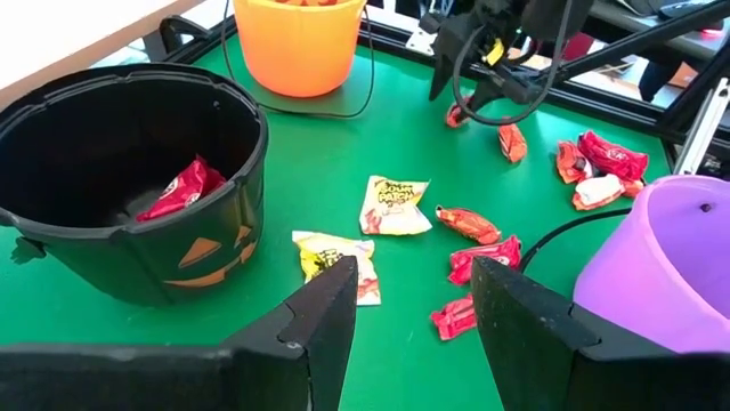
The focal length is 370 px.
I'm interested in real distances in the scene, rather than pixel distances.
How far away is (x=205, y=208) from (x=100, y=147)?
0.17 meters

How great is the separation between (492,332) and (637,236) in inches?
9.47

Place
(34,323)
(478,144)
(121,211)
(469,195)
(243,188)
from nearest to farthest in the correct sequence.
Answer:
(243,188) → (34,323) → (121,211) → (469,195) → (478,144)

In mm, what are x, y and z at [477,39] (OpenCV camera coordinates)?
(121, -188, 407)

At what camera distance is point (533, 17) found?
0.35 meters

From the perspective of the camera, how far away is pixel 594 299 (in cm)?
30.9

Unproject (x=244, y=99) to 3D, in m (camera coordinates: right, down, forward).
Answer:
(-0.098, -0.087, 0.292)

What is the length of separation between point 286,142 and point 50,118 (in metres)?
0.23

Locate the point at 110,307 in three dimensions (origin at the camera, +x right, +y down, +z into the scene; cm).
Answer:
(-21.3, 8.1, 30.2)

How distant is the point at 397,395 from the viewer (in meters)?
0.29

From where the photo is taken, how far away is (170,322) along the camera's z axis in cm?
30.1

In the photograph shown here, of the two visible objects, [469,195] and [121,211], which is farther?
[469,195]

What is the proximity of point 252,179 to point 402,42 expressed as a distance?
0.50 meters

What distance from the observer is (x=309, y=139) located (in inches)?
18.34

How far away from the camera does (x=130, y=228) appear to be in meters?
0.20

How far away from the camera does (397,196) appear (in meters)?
0.40

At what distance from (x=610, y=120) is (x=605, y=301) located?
418 millimetres

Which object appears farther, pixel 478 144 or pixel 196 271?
pixel 478 144

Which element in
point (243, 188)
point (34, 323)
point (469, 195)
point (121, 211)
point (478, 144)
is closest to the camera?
point (243, 188)

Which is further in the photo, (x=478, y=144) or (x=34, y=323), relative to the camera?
(x=478, y=144)

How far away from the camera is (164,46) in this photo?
22.77 inches

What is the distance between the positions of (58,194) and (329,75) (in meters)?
0.33

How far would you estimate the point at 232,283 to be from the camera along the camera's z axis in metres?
0.33
